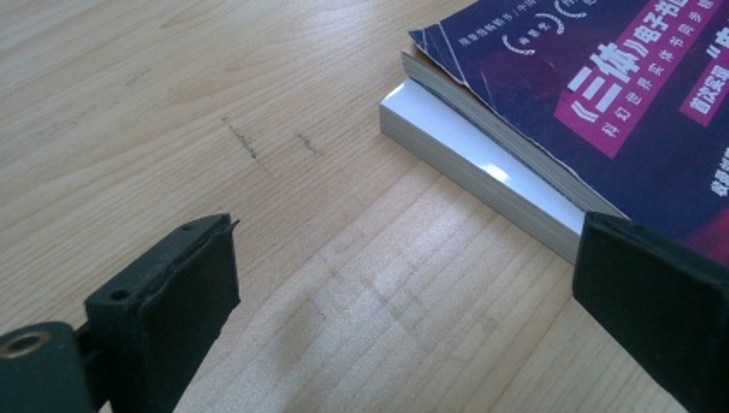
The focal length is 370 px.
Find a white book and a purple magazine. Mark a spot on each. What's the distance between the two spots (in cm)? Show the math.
White book: pixel (422, 123), depth ≈ 14.1 cm
Purple magazine: pixel (599, 73), depth ≈ 13.8 cm
Offset across the image ≈ 6.8 cm
Depth offset = 14.1 - 13.8 = 0.3 cm
Total distance = sqrt(offset across the image^2 + depth offset^2) = sqrt(6.8^2 + 0.3^2) = 6.8 cm
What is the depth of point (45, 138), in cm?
17.0
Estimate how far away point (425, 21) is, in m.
0.194
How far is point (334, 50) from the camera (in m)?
0.187
